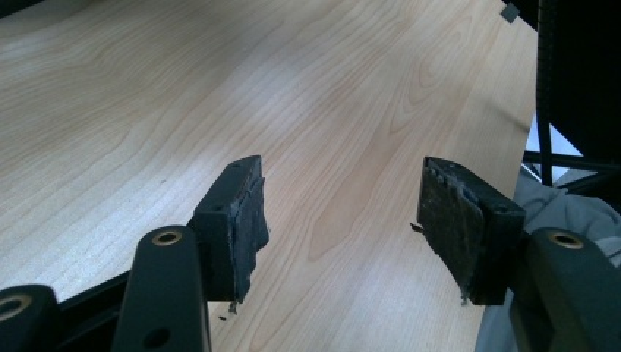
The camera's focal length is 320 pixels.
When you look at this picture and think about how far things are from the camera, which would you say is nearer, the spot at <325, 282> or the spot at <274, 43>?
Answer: spot at <325, 282>
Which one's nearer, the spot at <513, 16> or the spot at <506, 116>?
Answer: spot at <506, 116>
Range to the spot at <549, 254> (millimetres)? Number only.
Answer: 62
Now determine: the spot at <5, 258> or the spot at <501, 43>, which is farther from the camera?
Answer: spot at <501, 43>
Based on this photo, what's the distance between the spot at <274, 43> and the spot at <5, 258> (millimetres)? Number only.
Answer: 211
